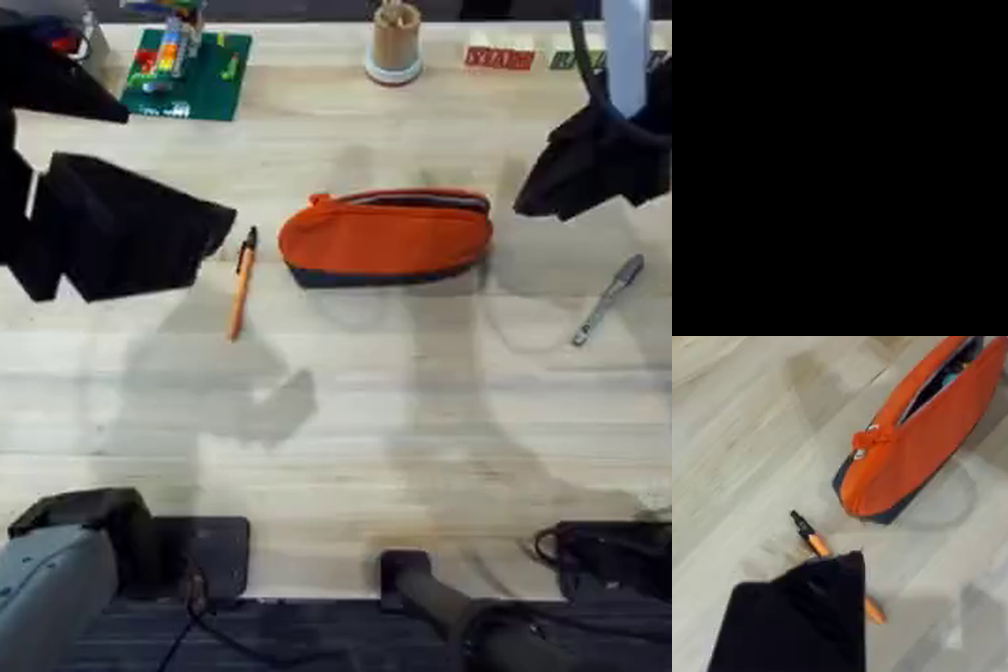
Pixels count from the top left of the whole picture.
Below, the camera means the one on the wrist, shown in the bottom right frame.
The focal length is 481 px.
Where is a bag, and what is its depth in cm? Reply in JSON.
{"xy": [924, 418], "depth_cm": 43.1}
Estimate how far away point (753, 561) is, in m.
0.489
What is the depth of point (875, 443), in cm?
42.9
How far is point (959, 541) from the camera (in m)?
0.500
